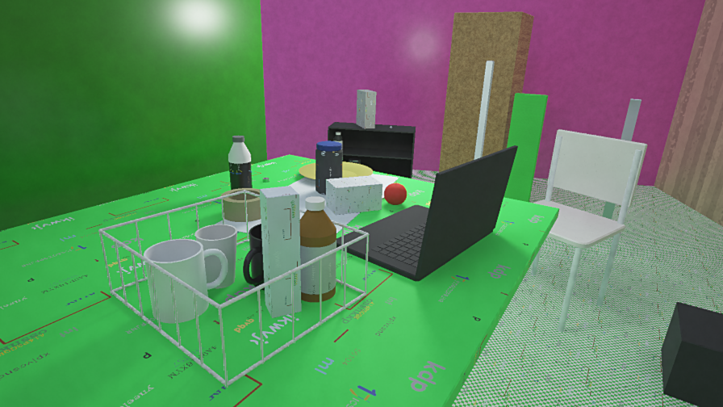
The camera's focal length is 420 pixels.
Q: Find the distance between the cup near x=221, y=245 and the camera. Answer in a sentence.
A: That's 67.6 cm.
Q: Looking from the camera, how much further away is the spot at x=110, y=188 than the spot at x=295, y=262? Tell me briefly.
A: Just about 57.8 cm.
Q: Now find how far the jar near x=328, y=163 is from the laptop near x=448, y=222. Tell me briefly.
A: About 47.7 cm, straight-line.
